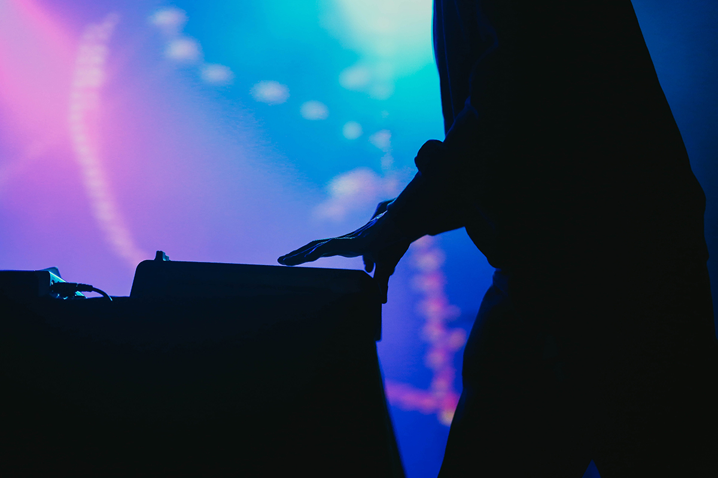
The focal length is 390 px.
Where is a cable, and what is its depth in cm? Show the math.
Pixel: (74, 288)
Opposite edges: (49, 287), (111, 297)
Apparent size = sqrt((111 - 49)^2 + (297 - 287)^2) = 63 px
Physical size ≈ 9.0 cm
Depth = focal length * physical size / apparent size = 390 * 9.0 / 63 = 55.7 cm
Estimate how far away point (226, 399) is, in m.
0.44
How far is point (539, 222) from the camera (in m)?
0.55
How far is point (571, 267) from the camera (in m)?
0.54
